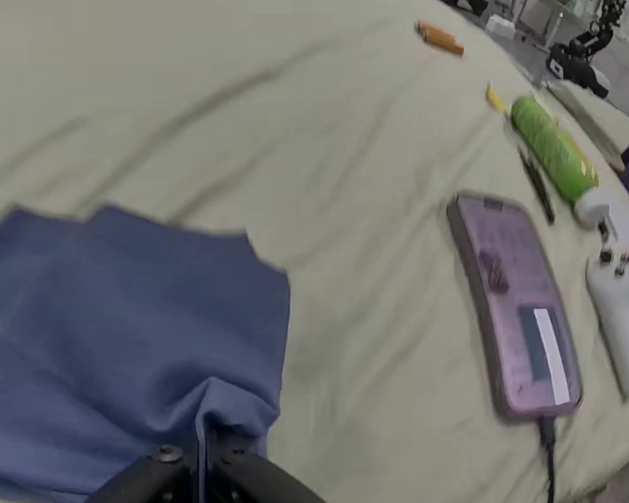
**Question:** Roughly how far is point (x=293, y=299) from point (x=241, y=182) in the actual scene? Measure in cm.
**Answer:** 9.6

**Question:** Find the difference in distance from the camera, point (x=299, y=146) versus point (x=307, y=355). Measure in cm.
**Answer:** 9.9

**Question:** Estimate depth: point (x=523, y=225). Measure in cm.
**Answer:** 27.3

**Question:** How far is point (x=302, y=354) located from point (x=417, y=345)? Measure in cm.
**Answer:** 6.8

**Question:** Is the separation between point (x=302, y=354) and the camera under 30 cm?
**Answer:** Yes

